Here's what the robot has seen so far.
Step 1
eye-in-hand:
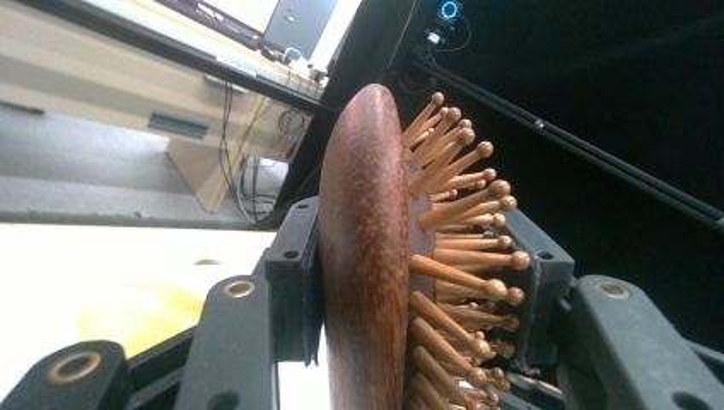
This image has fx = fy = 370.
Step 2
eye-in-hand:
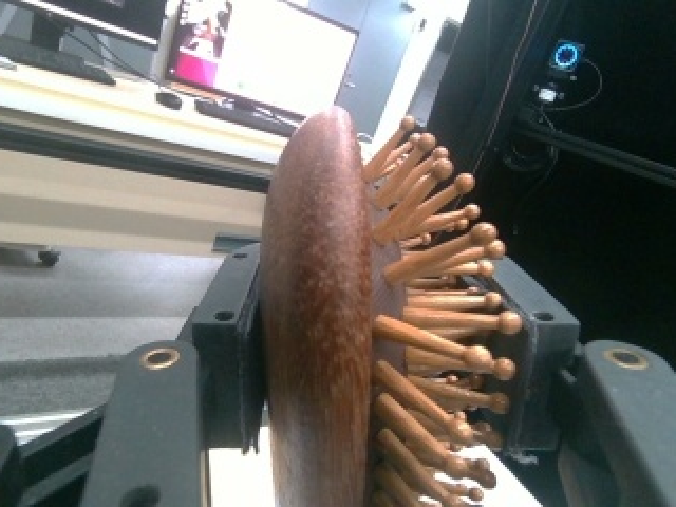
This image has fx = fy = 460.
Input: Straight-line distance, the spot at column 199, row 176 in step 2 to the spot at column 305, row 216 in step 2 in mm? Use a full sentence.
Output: The distance from the spot at column 199, row 176 in step 2 to the spot at column 305, row 216 in step 2 is 956mm.
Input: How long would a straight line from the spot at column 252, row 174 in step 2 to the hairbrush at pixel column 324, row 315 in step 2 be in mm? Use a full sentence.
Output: The spot at column 252, row 174 in step 2 and the hairbrush at pixel column 324, row 315 in step 2 sit about 1017mm from each other.
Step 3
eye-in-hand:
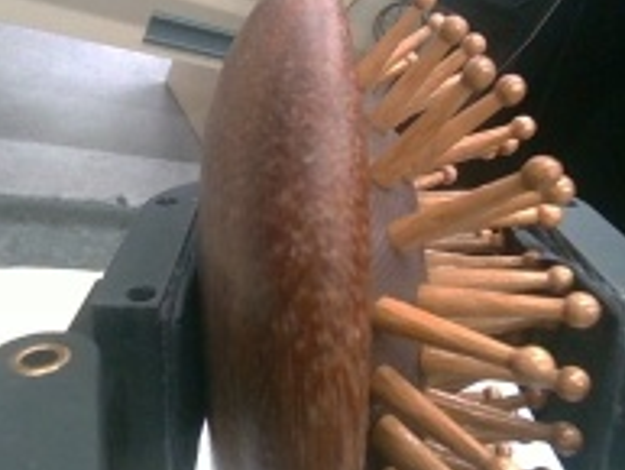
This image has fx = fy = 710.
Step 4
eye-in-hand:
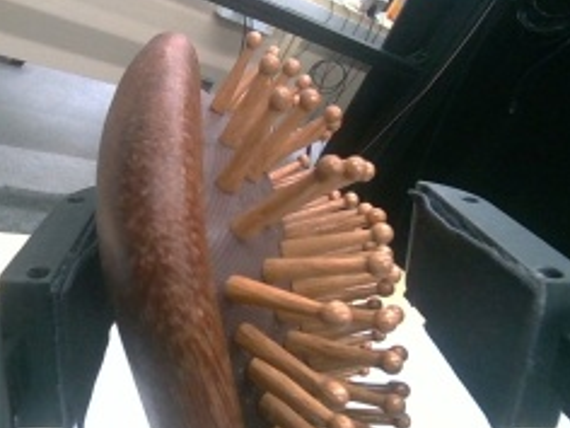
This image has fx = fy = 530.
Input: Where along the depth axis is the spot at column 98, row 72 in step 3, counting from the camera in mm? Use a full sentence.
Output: The depth of the spot at column 98, row 72 in step 3 is 1900mm.
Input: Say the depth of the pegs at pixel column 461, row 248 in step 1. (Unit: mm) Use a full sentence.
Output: The range from the camera to the pegs at pixel column 461, row 248 in step 1 is 97mm.
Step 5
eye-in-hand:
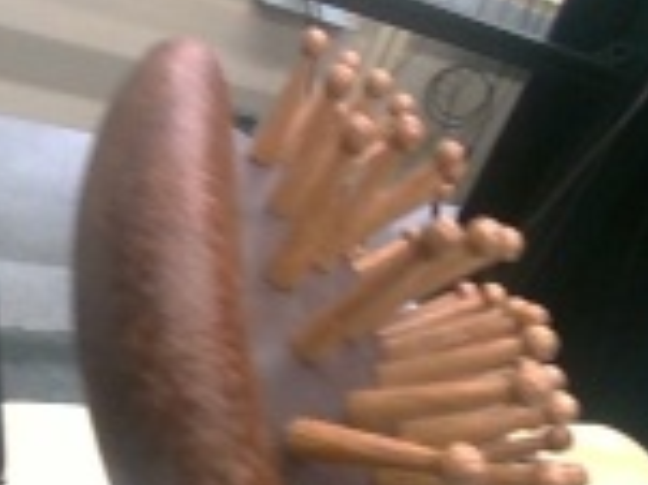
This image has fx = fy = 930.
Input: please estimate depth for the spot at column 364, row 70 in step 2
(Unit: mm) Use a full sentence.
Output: Measured from the camera, the spot at column 364, row 70 in step 2 is 4276mm away.
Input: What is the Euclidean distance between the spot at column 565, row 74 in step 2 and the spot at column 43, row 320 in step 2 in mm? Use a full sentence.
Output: Going straight from the spot at column 565, row 74 in step 2 to the spot at column 43, row 320 in step 2 covers 1708mm.
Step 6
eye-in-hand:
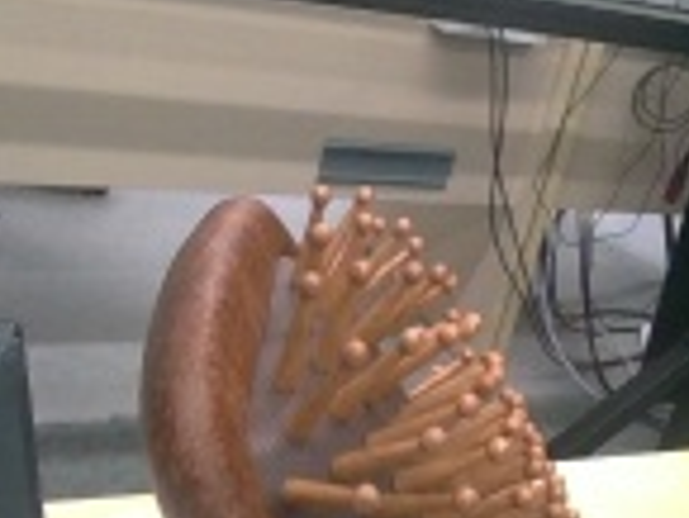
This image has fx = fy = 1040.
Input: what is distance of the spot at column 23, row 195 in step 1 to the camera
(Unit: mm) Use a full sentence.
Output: The camera is separated from the spot at column 23, row 195 in step 1 by 1219mm.
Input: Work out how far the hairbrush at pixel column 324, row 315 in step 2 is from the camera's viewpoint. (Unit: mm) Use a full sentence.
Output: The image puts the hairbrush at pixel column 324, row 315 in step 2 at a depth of 69mm.
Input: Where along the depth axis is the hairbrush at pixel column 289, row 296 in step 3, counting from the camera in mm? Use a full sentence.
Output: From the lens, the hairbrush at pixel column 289, row 296 in step 3 is about 68mm away.
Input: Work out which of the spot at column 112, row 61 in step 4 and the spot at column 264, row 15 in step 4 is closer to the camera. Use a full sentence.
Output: For the spot at column 112, row 61 in step 4 versus the spot at column 264, row 15 in step 4, closer to the camera is the spot at column 264, row 15 in step 4.
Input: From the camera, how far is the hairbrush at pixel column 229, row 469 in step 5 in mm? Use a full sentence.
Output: Seen from the camera, the hairbrush at pixel column 229, row 469 in step 5 lies at a depth of 62mm.
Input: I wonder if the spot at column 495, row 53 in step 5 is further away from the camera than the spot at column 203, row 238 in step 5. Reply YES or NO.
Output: YES
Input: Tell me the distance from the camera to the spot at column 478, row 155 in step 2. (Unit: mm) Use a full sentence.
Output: By my estimate, the spot at column 478, row 155 in step 2 is 1322mm from the camera.
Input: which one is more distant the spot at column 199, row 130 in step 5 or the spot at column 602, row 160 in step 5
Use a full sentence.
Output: Of the spot at column 199, row 130 in step 5 and the spot at column 602, row 160 in step 5, the one farther from the camera is the spot at column 602, row 160 in step 5.
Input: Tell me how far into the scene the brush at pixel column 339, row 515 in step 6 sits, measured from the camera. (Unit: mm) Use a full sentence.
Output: Looking through the camera, the brush at pixel column 339, row 515 in step 6 is about 116mm away.
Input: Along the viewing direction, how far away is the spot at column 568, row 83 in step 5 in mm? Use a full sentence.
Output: Looking through the camera, the spot at column 568, row 83 in step 5 is about 1296mm away.
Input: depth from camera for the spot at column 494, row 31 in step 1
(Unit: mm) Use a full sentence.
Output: The distance between the lens and the spot at column 494, row 31 in step 1 is 1295mm.
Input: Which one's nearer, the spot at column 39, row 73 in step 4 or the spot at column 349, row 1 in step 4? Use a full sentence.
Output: Looking at the spot at column 39, row 73 in step 4 and the spot at column 349, row 1 in step 4, what sits nearer the lens is the spot at column 349, row 1 in step 4.
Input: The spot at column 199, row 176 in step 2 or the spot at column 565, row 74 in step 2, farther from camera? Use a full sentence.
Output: Comparing the spot at column 199, row 176 in step 2 with the spot at column 565, row 74 in step 2, the object at greater depth is the spot at column 565, row 74 in step 2.
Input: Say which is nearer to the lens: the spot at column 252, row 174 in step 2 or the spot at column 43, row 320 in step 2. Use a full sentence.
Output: Measured from the camera, the closer of the spot at column 252, row 174 in step 2 and the spot at column 43, row 320 in step 2 is the spot at column 252, row 174 in step 2.
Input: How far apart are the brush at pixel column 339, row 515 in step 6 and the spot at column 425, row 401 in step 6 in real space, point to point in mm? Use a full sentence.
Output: The distance of the brush at pixel column 339, row 515 in step 6 from the spot at column 425, row 401 in step 6 is about 19mm.
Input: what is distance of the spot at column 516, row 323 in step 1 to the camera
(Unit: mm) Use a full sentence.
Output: Along the camera's viewing axis, the spot at column 516, row 323 in step 1 is 84mm out.
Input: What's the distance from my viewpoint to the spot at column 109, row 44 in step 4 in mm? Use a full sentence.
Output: Measured from the camera, the spot at column 109, row 44 in step 4 is 1244mm away.
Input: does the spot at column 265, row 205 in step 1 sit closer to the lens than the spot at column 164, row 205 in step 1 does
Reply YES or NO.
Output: NO
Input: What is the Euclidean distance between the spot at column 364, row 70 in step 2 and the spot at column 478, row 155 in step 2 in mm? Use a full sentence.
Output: The real-world distance between the spot at column 364, row 70 in step 2 and the spot at column 478, row 155 in step 2 is approximately 3282mm.
